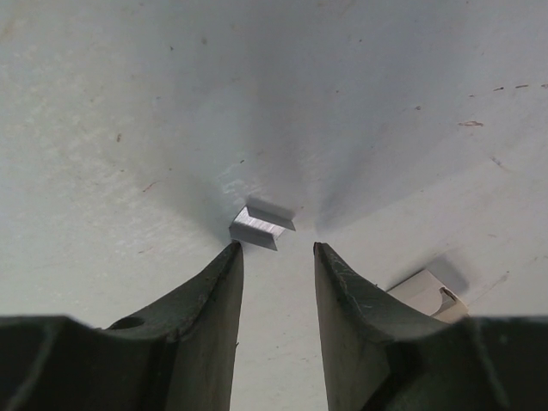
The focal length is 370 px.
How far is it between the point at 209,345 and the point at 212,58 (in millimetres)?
70

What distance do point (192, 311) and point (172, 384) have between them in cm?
2.5

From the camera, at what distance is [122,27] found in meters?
0.086

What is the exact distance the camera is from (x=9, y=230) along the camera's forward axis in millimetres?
117

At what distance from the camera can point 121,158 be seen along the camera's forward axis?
11.0cm

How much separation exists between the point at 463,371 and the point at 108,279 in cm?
13.8

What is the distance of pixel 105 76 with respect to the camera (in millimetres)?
93

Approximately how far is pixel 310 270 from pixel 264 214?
0.049m

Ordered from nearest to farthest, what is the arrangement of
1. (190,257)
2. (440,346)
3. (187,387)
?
(440,346)
(187,387)
(190,257)

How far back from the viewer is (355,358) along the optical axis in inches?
2.51

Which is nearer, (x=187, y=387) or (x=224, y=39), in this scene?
(x=187, y=387)

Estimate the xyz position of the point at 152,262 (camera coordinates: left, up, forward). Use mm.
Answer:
(47, -22, 144)

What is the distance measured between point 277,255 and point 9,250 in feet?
0.318

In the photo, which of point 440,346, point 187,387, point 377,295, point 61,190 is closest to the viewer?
point 440,346

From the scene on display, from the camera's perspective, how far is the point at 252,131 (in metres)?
0.114

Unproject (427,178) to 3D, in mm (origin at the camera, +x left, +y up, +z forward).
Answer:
(-63, 11, 150)

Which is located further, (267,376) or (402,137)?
(267,376)

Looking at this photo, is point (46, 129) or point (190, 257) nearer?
point (46, 129)

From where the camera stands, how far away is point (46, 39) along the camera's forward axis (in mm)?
84

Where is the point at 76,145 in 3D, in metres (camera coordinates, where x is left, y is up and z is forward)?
(0.055, 0.017, 0.103)

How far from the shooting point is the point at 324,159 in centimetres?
12.9

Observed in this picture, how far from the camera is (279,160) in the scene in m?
0.124
